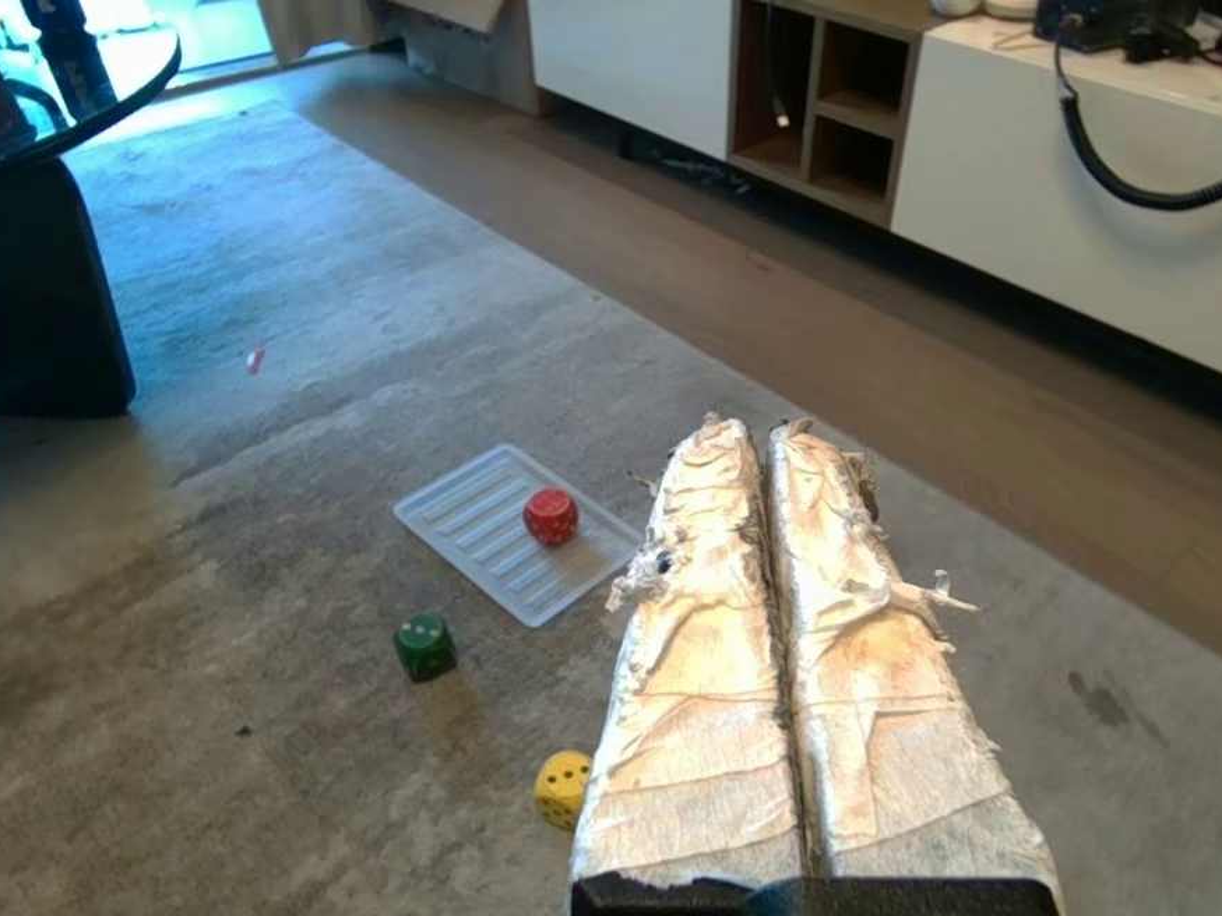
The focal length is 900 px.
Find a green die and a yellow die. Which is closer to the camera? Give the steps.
Green die: pixel (421, 637), depth ~ 89.4 cm
Yellow die: pixel (563, 772), depth ~ 79.1 cm
Comparison: 79.1 < 89.4
Closer: yellow die
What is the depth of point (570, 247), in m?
1.634
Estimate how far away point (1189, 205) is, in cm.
107.2
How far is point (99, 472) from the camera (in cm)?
114.5
